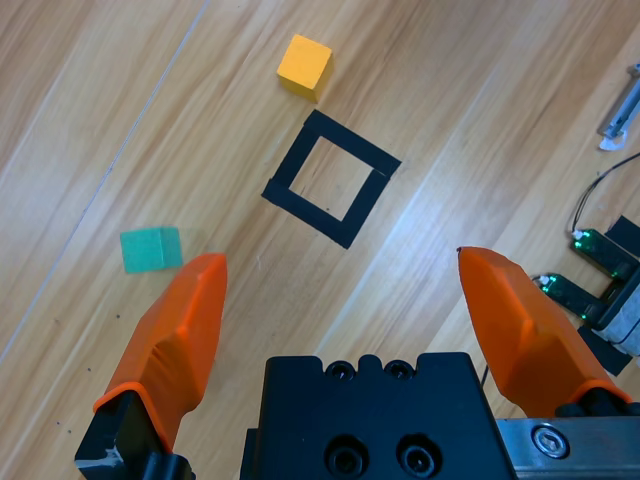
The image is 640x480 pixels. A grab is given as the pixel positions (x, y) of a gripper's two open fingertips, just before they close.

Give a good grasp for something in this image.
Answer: [[275, 61], [340, 91]]

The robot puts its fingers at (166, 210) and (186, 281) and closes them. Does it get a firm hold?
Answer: Yes

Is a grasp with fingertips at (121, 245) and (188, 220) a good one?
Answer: Yes

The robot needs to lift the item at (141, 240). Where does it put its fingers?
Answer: [[141, 278], [186, 230]]

